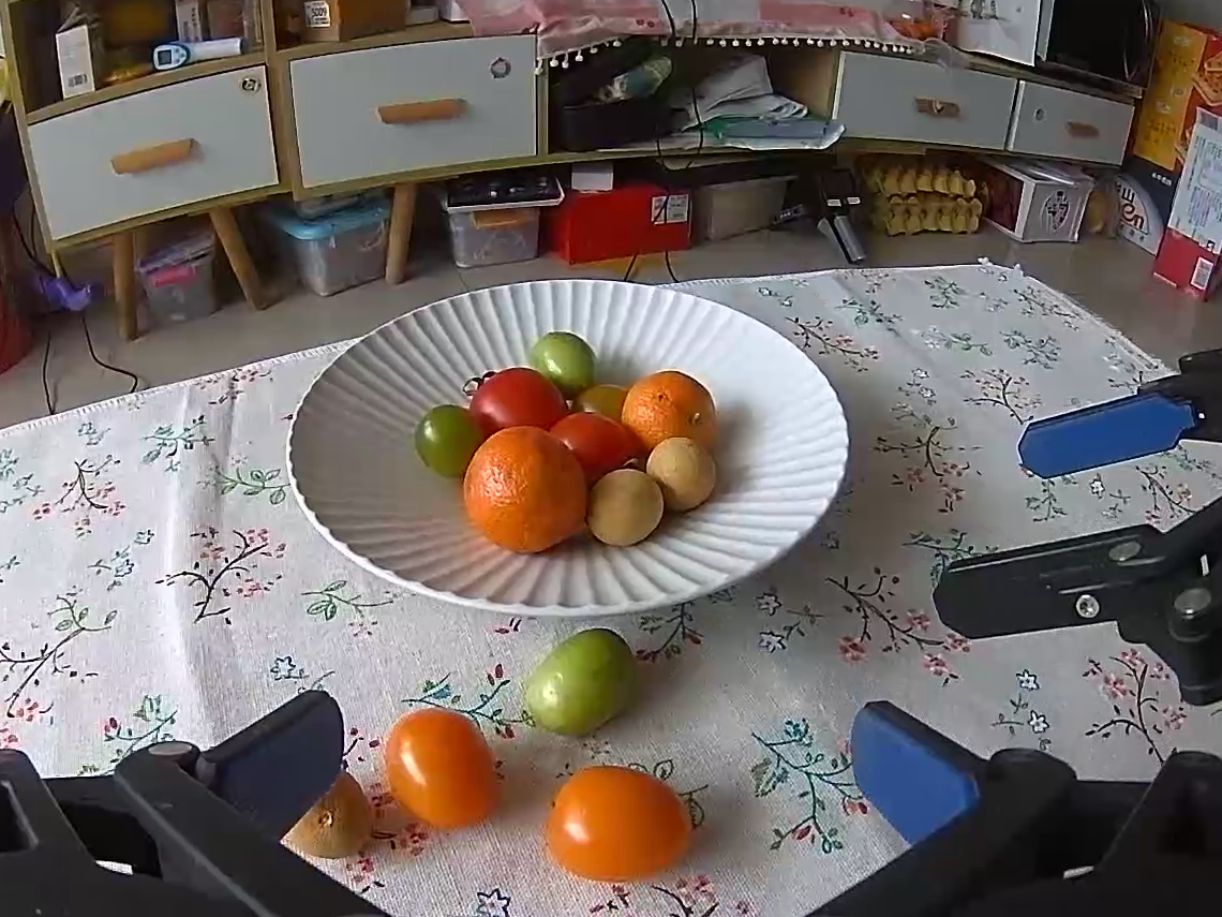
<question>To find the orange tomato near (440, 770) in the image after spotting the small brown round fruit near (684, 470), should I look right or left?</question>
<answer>left</answer>
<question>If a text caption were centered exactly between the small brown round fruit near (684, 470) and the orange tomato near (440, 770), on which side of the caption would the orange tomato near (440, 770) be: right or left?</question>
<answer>left</answer>
